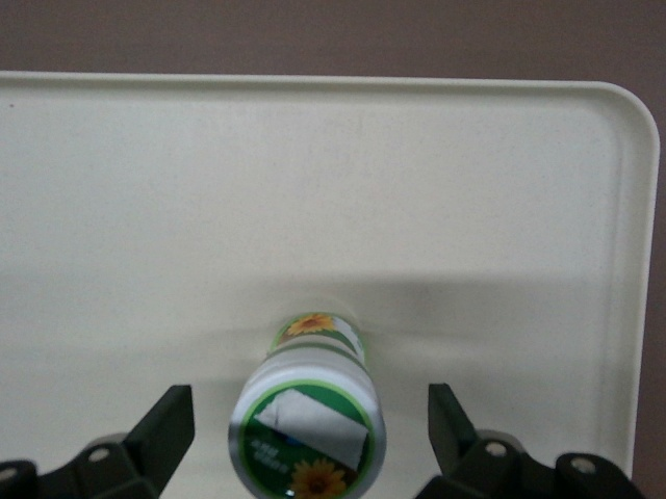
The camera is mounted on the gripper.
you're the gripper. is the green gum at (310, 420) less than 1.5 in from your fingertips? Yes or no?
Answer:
Yes
